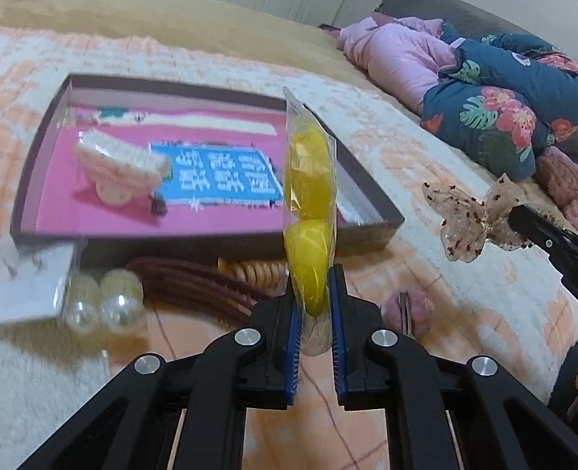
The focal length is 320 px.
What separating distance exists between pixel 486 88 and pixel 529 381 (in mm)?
733

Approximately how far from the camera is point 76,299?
0.428 feet

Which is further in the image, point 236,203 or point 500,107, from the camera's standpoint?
point 500,107

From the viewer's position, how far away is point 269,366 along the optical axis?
7.3 centimetres

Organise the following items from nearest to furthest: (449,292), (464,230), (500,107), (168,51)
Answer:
(464,230), (449,292), (168,51), (500,107)

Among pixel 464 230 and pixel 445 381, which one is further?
pixel 464 230

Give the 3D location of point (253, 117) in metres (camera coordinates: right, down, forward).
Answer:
(-0.047, -0.147, 0.386)

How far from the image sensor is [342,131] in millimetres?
465

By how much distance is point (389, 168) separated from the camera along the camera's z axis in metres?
0.440

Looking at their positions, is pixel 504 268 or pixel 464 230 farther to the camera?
pixel 504 268

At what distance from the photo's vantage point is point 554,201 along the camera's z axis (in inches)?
32.50

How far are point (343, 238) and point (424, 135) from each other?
525mm

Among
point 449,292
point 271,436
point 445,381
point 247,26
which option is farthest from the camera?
point 247,26

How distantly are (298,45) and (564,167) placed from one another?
3.479ft

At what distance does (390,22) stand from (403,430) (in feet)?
3.903

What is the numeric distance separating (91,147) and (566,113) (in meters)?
1.031

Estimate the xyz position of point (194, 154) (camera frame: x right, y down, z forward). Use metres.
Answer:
(-0.091, -0.075, 0.294)

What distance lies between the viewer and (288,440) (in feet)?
0.474

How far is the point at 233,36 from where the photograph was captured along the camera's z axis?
0.746 metres

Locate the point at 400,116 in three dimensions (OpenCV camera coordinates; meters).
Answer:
(0.266, -0.279, 0.700)

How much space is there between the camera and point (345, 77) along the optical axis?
82.1cm

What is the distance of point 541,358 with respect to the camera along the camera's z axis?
24.4 cm

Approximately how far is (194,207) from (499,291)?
331 mm
